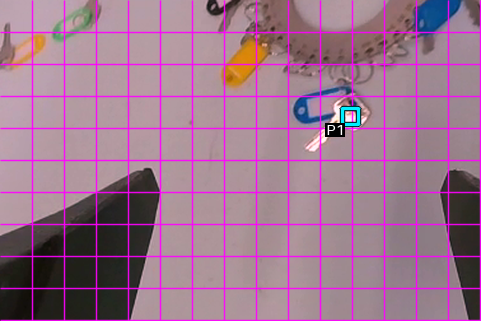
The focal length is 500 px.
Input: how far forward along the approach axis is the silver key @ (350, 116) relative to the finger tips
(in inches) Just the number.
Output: 5.9
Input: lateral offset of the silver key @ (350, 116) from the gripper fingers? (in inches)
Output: 1.4 right
